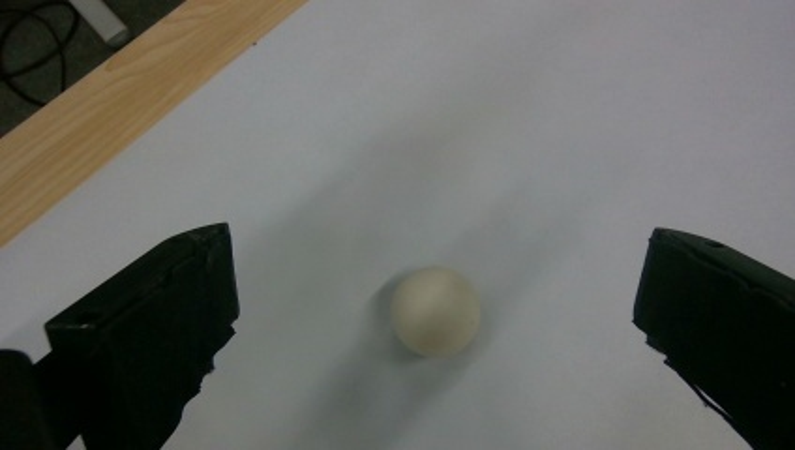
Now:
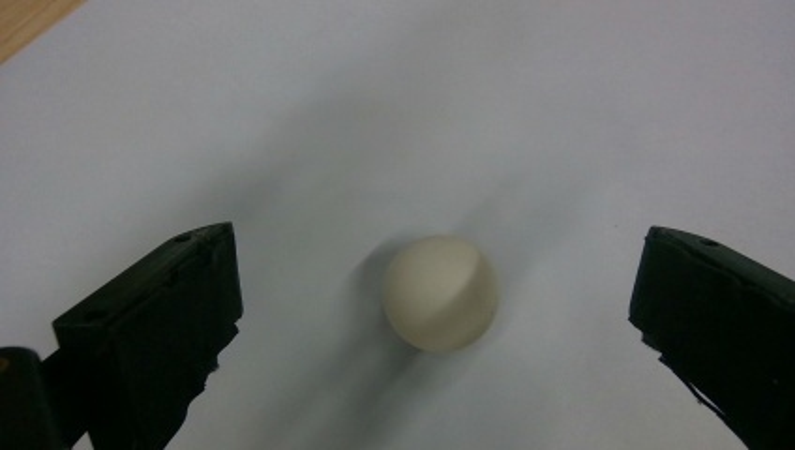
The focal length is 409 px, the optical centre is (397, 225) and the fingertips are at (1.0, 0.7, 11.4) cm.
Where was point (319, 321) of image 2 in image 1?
[339, 340]
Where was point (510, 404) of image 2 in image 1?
[500, 405]
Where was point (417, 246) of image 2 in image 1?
[415, 275]
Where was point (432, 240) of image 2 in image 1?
[427, 270]
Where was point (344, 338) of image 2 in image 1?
[359, 353]
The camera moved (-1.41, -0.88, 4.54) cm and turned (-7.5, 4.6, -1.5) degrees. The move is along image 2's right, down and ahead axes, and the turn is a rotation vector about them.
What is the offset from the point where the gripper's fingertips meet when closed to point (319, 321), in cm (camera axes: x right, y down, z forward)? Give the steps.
Match in image 1: (339, 340)
Lens distortion: small
Without the rotation = (339, 340) rotated by (7.5, -4.6, 1.5) degrees = (305, 283)
Shift in y = 283 - 321 = -38 px
Pixels from centre = 283 - 225 = 58 px
Depth = (focal length * move down - pixels from centre * move ahead) / shift = (409 * (-0.88) - 58 * 4.54) / (-38) = (-359.92 - 263.32) / (-38) = -623.24 / (-38) = 16.4 cm
Right of the camera = (x - centre x) * depth / focal length = (319 - 397) * 16.4 / 409 = -3.1 cm
Down from the camera = (y - centre y) * depth / focal length = (321 - 225) * 16.4 / 409 = 3.8 cm
Offset = (right, down, depth) - fingertips = (-3.1, 3.8, 16.4) - (1.0, 0.7, 11.4) = (-4.1, 3.1, 5.0) cm
Would the fingertips close on that exact spot? no
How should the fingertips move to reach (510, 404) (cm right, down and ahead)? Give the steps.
Match in image 1: (500, 405)
Lens distortion: small
Without the rotation = (500, 405) rotated by (7.5, -4.6, 1.5) degrees = (458, 344)
Shift in y = 344 - 404 = -60 px
Pixels from centre = 344 - 225 = 119 px
Depth = (focal length * move down - pixels from centre * move ahead) / shift = (409 * (-0.88) - 119 * 4.54) / (-60) = (-359.92 - 540.26) / (-60) = -900.18 / (-60) = 15.0 cm
Right of the camera = (x - centre x) * depth / focal length = (510 - 397) * 15.0 / 409 = 4.1 cm
Down from the camera = (y - centre y) * depth / focal length = (404 - 225) * 15.0 / 409 = 6.6 cm
Offset = (right, down, depth) - fingertips = (4.1, 6.6, 15.0) - (1.0, 0.7, 11.4) = (3.1, 5.9, 3.6) cm
Would the fingertips close on that exact spot? no
